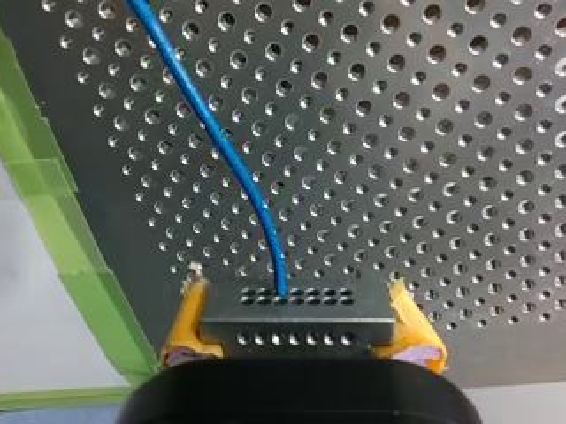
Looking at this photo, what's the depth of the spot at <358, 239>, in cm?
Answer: 34.1 centimetres
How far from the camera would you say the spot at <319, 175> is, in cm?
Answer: 31.9 centimetres
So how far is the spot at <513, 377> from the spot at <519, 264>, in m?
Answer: 0.107 metres
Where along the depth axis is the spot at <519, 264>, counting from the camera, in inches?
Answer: 13.2 inches
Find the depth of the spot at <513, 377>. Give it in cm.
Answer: 39.1 centimetres
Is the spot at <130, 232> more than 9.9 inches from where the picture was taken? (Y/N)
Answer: Y
